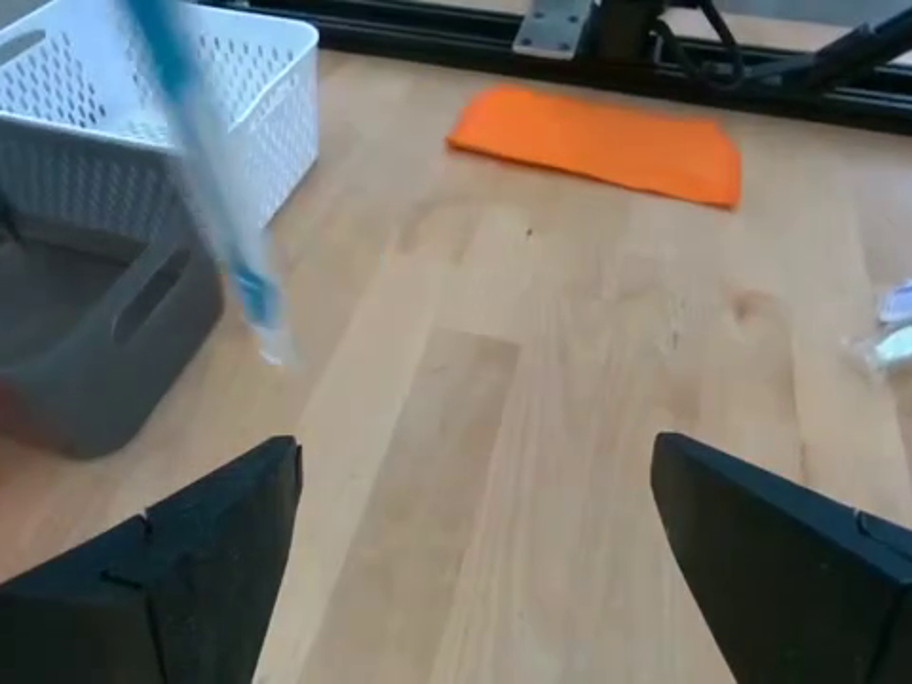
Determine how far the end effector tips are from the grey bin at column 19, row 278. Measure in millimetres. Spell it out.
three hundred sixty millimetres
